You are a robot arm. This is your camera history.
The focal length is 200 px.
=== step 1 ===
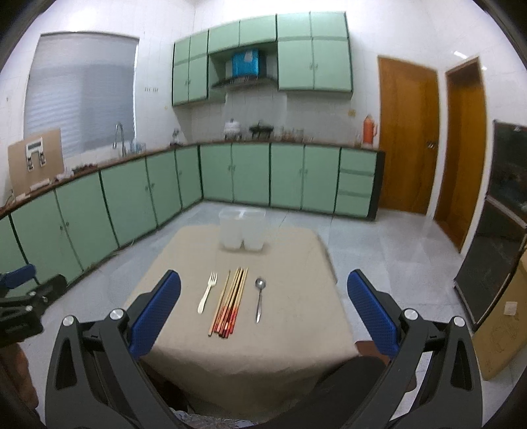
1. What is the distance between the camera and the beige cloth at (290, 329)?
It's about 0.39 m away.
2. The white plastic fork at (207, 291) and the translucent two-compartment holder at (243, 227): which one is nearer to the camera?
The white plastic fork sits closer.
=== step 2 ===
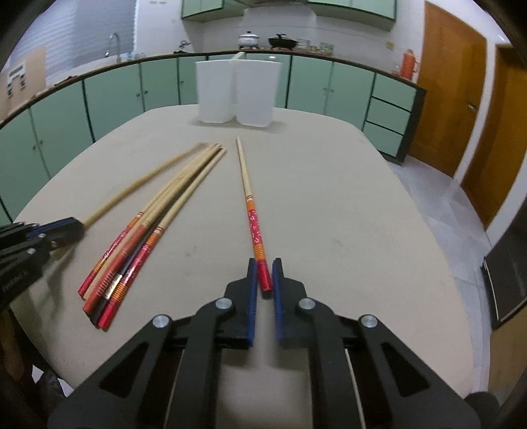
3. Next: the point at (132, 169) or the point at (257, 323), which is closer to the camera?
That's the point at (257, 323).
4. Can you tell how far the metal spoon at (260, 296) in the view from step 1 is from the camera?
Maybe 0.48 m.
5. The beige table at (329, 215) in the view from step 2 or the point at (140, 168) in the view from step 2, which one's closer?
It's the beige table at (329, 215) in the view from step 2.
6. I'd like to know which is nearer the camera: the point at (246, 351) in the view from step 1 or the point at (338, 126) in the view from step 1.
Looks like the point at (246, 351) in the view from step 1.
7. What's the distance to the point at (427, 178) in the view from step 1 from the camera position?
It's roughly 1.98 m from the lens.
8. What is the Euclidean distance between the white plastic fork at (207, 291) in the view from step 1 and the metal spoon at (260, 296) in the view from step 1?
Close to 0.14 m.
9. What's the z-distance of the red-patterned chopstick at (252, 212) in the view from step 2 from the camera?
About 0.17 m.
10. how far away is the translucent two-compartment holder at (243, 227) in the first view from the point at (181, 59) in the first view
Best guess: 2.78 m.
